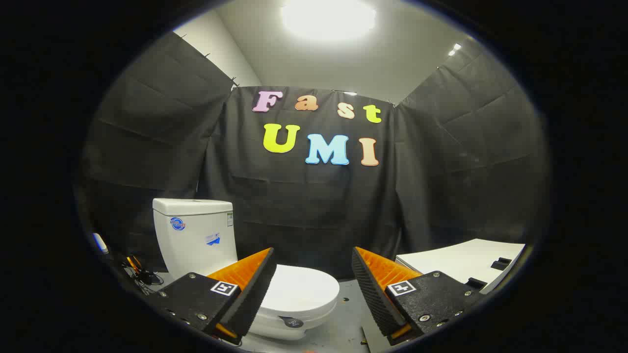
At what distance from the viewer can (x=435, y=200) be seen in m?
0.73

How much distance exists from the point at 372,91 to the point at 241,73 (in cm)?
192.7

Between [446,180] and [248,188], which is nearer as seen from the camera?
[446,180]

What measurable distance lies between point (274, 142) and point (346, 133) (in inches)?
23.91

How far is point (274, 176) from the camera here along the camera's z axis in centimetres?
118.0

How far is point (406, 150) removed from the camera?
1094 mm

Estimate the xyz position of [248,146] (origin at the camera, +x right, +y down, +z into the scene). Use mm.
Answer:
(-564, -297, 1162)

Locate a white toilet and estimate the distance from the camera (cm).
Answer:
(206, 254), 41.7 cm

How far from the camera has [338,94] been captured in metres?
1.38

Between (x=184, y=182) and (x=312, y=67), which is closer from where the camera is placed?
(x=184, y=182)

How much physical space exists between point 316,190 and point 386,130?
889 millimetres

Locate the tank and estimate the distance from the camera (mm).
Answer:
(194, 233), 395 mm

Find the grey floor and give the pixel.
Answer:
[338, 333]

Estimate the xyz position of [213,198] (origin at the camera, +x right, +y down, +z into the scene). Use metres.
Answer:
(-0.808, 0.171, 1.014)

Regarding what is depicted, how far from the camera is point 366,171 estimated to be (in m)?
1.22

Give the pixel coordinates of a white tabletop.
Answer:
(461, 260)

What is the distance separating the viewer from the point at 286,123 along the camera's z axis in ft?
4.20

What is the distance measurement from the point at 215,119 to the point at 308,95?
93.1cm

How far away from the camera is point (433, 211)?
723 millimetres

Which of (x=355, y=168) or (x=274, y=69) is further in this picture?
(x=274, y=69)

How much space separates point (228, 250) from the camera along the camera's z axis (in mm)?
559
